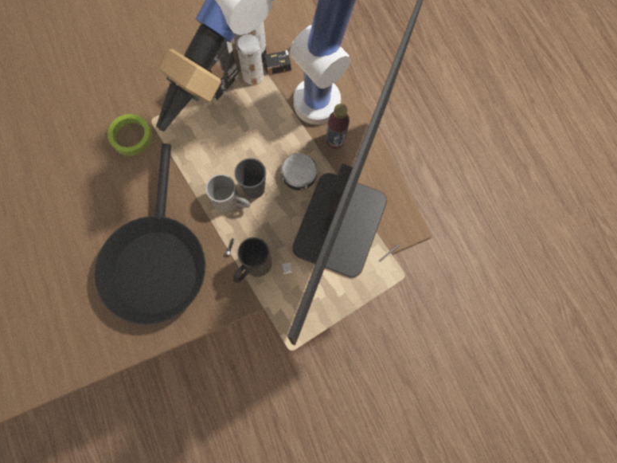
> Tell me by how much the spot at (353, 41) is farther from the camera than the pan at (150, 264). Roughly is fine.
86cm
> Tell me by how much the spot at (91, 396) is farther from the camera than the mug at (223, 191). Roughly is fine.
45cm
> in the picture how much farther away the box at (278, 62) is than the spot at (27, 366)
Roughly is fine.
16cm
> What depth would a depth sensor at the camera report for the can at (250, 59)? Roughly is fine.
111cm
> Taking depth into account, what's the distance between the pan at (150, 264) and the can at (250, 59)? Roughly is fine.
52cm
